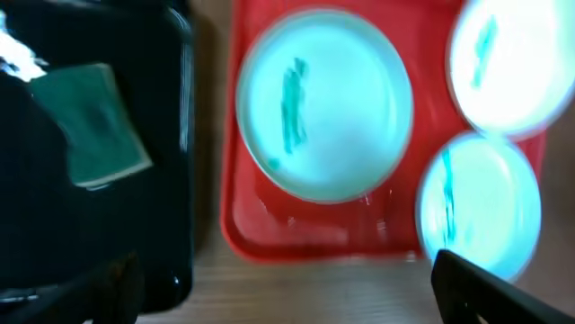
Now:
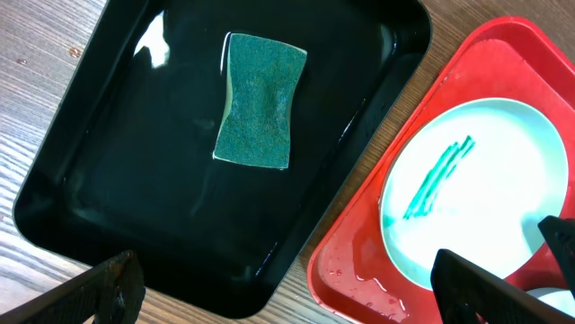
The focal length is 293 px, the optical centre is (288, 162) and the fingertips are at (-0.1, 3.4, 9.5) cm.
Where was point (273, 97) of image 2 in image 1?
[99, 112]
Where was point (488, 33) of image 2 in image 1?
out of view
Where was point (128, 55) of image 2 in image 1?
out of view
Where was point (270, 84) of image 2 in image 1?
[88, 103]
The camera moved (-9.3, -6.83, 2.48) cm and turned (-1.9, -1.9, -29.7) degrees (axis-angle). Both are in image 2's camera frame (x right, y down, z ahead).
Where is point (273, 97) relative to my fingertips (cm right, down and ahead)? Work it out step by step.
In image 1: (99, 112)
Lens distortion: small
Without the rotation = (99, 112) rotated by (1.9, 1.9, 29.7) degrees = (161, 19)
Shift in x = 161 - 273 = -112 px
Pixels from centre = 161 - 288 = -127 px
Depth = (focal length · move right - pixels from centre · move ahead) / shift = (293 · (-9.3) - (-127) · 2.48) / (-112) = (-2724.9 - (-314.96)) / (-112) = -2409.94 / (-112) = 21.5 cm
Right of the camera = (x - centre x) · depth / focal length = (273 - 288) · 21.5 / 293 = -1.1 cm
Down from the camera = (y - centre y) · depth / focal length = (97 - 162) · 21.5 / 293 = -4.8 cm
From the fingertips = (right, down, depth) - fingertips = (-1.1, -4.8, 21.5) - (-0.1, 3.4, 9.5) = (-1.0, -8.2, 12.0) cm
Between the fingers? no
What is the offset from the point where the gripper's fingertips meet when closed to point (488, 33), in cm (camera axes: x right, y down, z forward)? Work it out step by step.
In image 1: out of view, so can't triangulate
Depth by eye ≈ 23.8 cm
Right of the camera ≈ 16.5 cm
Down from the camera ≈ -10.6 cm
From the fingertips = (right, down, depth) - fingertips = (16.5, -10.6, 23.8) - (-0.1, 3.4, 9.5) = (16.6, -14.0, 14.3) cm
Between the fingers? no
